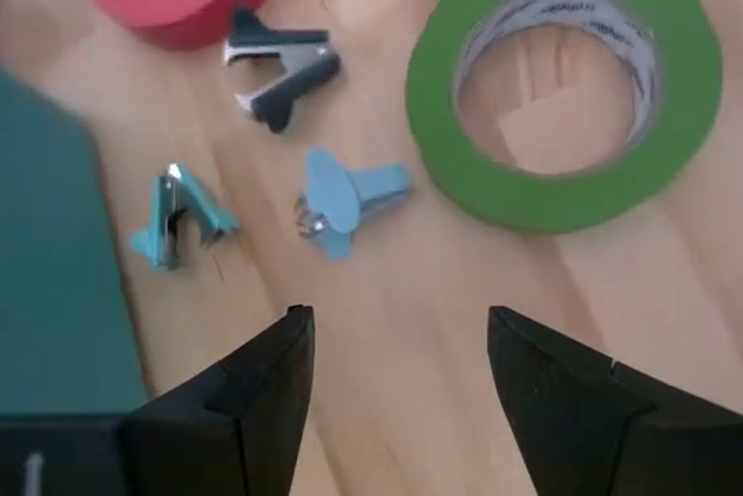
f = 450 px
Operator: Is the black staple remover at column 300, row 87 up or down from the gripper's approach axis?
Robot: up
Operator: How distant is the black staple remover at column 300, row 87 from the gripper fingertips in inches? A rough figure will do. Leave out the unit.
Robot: 6
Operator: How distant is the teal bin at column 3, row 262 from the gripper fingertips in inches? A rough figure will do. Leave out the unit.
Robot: 7
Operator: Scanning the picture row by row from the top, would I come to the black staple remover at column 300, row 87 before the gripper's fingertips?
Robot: yes
